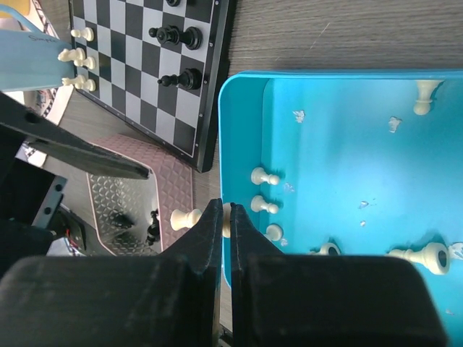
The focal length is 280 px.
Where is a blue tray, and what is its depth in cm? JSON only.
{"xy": [338, 158], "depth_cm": 21.1}
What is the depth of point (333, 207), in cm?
22.5
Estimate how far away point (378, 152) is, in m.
0.192
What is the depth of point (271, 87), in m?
0.231
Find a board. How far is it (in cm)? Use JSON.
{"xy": [177, 116], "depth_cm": 29.4}
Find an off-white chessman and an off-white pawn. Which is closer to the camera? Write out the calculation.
Off-white chessman: at (87, 34), depth ~ 35.5 cm
Off-white pawn: at (259, 205), depth ~ 25.8 cm
Comparison: 25.8 < 35.5
Answer: off-white pawn
